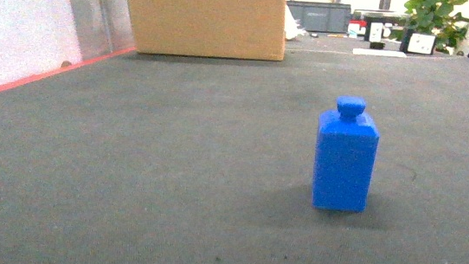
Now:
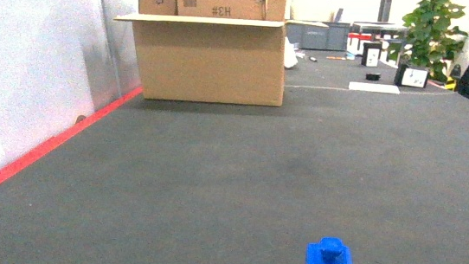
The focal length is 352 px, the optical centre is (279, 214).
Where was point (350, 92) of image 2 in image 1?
[354, 55]
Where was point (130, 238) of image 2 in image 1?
[109, 142]
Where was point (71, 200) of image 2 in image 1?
[45, 115]
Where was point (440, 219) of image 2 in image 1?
[466, 137]
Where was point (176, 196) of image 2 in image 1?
[166, 115]
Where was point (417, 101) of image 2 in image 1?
[425, 62]
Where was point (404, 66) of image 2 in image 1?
[411, 30]
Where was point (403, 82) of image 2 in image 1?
[409, 49]
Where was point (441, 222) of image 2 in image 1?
[467, 138]
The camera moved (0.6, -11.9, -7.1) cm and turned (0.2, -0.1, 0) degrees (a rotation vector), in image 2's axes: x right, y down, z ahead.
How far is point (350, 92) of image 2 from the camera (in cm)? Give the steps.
Match in image 1: (354, 55)
Lens distortion: small
With the camera's turn undone = (354, 55) rotated by (-0.2, 0.1, 0) degrees = (355, 56)
Disparity in y = 56 - 92 = -36 px
Pixels from centre = 56 - 214 = -158 px
Depth = (focal length * move down - pixels from centre * move ahead) / disparity = (352 * (-11.9) - (-158) * (-7.1)) / (-36) = (-4188.8 - 1121.8) / (-36) = -5310.6 / (-36) = 147.5 cm
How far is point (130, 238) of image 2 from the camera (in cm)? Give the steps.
Match in image 1: (109, 142)
Lens distortion: small
With the camera's turn undone = (109, 142) rotated by (-0.2, 0.1, 0) degrees = (110, 143)
Disparity in y = 143 - 238 = -95 px
Pixels from centre = 143 - 214 = -71 px
Depth = (focal length * move down - pixels from centre * move ahead) / disparity = (352 * (-11.9) - (-71) * (-7.1)) / (-95) = (-4188.8 - 504.1) / (-95) = -4692.9 / (-95) = 49.4 cm
